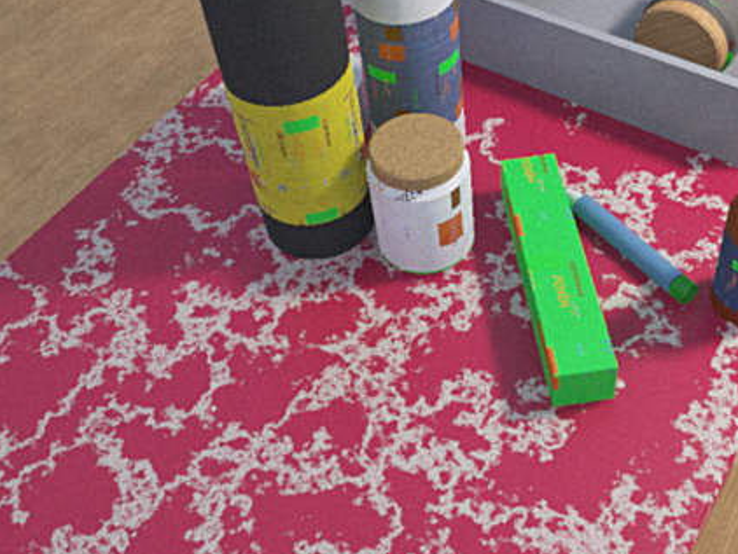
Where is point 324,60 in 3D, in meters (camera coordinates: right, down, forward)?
(-0.028, -0.138, 0.638)

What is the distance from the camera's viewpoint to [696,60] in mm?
803

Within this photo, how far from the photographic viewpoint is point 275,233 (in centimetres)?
76.6

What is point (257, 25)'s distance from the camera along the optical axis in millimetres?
602

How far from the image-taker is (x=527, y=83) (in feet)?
2.849

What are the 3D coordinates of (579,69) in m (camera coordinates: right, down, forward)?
(0.173, -0.171, 0.817)

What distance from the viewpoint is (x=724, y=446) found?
2.073 feet

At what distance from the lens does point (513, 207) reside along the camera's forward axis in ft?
2.399

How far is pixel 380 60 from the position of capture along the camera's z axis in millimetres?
732

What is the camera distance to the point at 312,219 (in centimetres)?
73.5

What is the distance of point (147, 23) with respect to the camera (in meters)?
2.199
